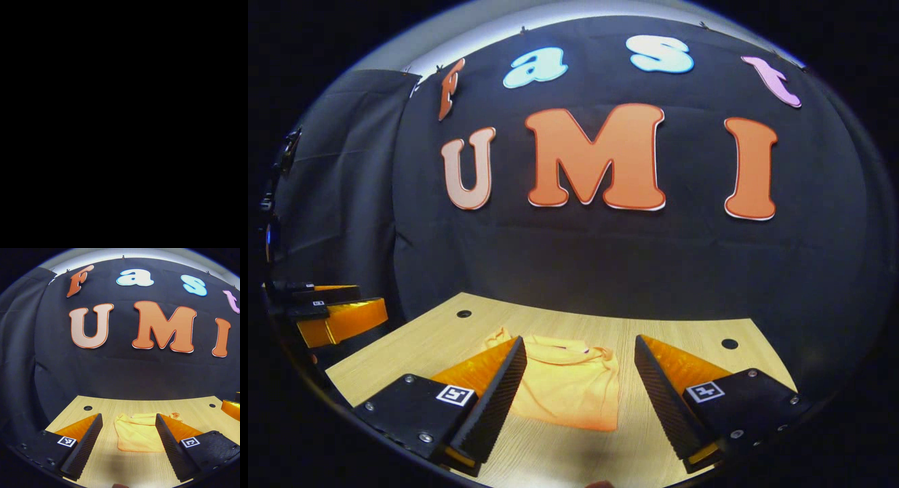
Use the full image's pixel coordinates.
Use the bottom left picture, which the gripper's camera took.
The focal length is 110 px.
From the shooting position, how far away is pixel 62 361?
0.669 meters

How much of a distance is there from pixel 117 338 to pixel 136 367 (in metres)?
0.227

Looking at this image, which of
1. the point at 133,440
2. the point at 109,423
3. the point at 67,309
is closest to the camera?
the point at 133,440

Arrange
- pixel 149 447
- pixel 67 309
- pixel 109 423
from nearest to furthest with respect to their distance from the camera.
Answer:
1. pixel 149 447
2. pixel 109 423
3. pixel 67 309

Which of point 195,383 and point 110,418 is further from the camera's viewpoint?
point 195,383

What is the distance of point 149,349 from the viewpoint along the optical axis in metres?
0.600

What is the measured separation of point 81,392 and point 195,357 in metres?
0.836

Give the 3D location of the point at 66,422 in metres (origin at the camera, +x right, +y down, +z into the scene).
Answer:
(-0.296, 0.327, 0.457)

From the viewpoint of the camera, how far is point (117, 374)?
0.665 metres

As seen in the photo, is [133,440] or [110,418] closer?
[133,440]

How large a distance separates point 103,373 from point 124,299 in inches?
21.84

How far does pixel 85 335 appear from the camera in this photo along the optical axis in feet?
2.016

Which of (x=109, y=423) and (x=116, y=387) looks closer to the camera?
(x=109, y=423)

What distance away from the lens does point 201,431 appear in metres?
0.317

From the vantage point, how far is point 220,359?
0.530 m

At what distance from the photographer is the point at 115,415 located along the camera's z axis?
0.552 m

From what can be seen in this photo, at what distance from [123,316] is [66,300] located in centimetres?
46.5

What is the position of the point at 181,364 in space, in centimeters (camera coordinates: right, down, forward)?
(38.3, -3.0, 58.9)

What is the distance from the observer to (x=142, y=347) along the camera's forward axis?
59.6 centimetres

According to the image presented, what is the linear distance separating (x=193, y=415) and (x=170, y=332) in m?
0.583

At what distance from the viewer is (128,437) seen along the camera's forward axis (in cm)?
37.1

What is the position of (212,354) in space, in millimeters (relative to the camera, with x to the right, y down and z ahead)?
(635, -116, 528)

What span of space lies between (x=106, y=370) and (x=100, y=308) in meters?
0.447
